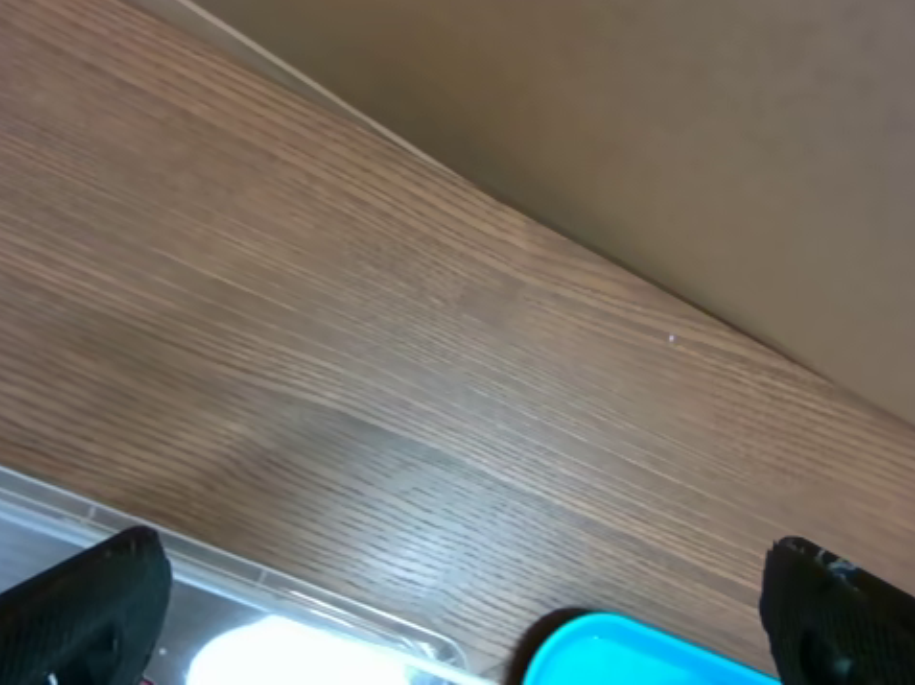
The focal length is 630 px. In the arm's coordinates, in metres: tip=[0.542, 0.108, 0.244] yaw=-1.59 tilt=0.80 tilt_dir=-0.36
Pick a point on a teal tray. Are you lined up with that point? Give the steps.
Teal tray: at (622, 653)
Spot straight below the gripper: (307, 535)
Offset right in the image ≈ 0.179 m
Offset up in the image ≈ -0.065 m
Image right, in the arm's axes = (cos(yaw), sin(yaw)) = (cos(-1.59), sin(-1.59)) = (-0.019, -1.000)
Image up, in the arm's axes = (-sin(yaw), cos(yaw)) = (1.000, -0.019)
Move = offset right × image right + offset up × image up = 0.179 × (-0.019, -1.000) + (-0.065) × (1.000, -0.019) = (-0.068, -0.178) m
Goal = tip + move = (0.542, 0.108) + (-0.068, -0.178) = (0.474, -0.070) m
Distance to move = √((-0.068)² + (-0.178)²) = 0.191 m
Lined up (within 0.02 m)? 0.191 ≥ 0.02, so no
